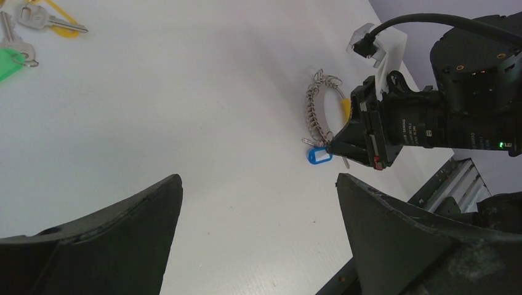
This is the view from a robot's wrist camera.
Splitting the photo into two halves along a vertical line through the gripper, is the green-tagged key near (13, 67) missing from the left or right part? right
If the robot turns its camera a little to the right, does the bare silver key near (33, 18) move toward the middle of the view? no
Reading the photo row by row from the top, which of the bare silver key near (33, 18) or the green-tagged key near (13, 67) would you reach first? the bare silver key
